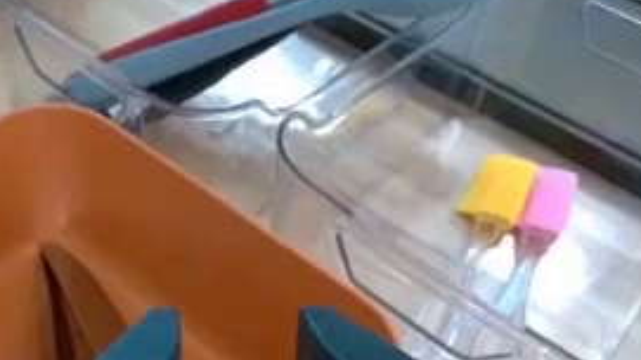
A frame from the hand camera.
measured depth of point (102, 280) - 36.0 cm
point (426, 1) camera range - 43.2 cm
measured distance point (102, 280) to point (3, 81) - 17.2 cm
estimated depth of point (379, 1) - 43.4 cm
camera distance difference point (618, 126) vs point (154, 264) - 15.4 cm
